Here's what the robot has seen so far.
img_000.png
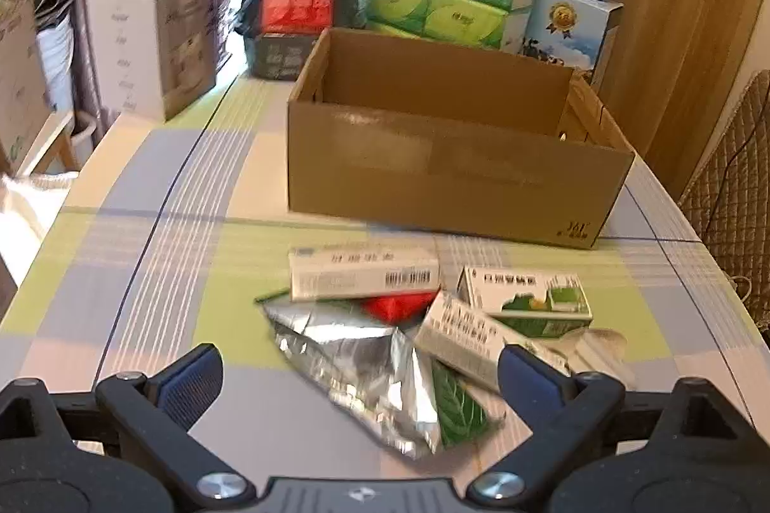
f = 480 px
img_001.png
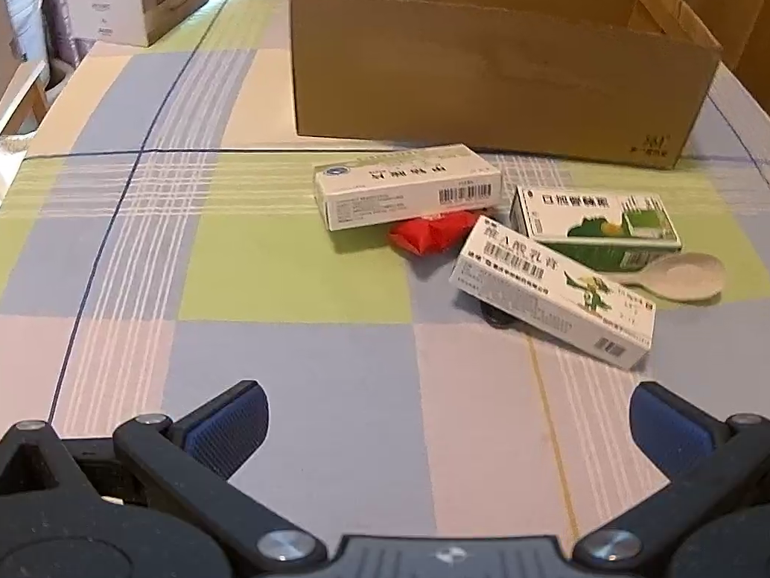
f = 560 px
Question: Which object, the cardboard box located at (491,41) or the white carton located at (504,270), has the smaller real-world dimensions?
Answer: The white carton

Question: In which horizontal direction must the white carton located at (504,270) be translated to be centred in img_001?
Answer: Left

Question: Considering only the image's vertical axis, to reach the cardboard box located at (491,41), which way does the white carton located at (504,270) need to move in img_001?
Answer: Up

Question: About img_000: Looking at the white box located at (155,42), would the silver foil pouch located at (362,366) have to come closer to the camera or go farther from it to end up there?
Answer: Farther

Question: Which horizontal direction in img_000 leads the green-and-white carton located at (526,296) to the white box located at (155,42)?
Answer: Left

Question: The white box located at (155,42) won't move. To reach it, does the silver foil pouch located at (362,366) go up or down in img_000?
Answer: Up

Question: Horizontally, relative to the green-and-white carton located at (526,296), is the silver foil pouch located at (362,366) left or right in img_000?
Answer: Left

